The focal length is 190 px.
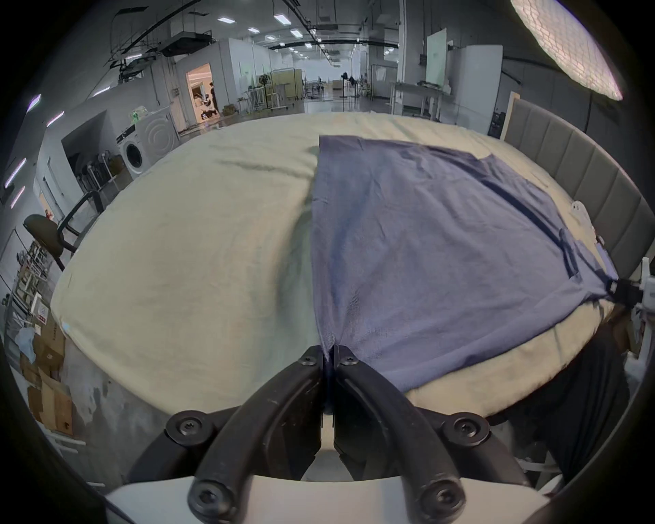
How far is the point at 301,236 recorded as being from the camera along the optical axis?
8.25 inches

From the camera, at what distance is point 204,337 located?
0.463 ft

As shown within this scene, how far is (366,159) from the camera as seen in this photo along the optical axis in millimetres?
314

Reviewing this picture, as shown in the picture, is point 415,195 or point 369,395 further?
point 415,195

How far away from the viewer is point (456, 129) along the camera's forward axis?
0.712 metres

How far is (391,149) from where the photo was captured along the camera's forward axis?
1.148ft

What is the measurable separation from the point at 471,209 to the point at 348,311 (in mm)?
257

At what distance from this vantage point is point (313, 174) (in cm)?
30.1

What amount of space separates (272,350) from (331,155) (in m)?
0.325

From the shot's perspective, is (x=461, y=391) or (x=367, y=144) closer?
(x=461, y=391)

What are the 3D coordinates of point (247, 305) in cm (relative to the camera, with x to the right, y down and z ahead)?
(-7.2, 3.8, 16.1)

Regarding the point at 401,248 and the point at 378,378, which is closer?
the point at 378,378

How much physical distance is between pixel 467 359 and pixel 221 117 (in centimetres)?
728.4

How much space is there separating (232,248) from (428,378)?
0.230 meters

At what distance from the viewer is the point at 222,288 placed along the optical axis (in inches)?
6.81

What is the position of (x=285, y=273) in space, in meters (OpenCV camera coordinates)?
(-0.040, 0.010, 0.181)

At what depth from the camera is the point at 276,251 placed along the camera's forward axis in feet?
0.654

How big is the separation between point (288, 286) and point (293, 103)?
20.865ft

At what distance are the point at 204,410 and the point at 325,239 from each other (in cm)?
18.7

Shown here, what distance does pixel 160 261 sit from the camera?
199 millimetres

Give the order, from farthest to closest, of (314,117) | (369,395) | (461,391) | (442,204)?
(314,117) > (442,204) > (461,391) > (369,395)

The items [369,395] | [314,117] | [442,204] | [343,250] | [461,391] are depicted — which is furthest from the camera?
[314,117]

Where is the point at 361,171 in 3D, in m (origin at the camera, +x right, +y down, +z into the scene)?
(0.053, -0.144, 0.283)
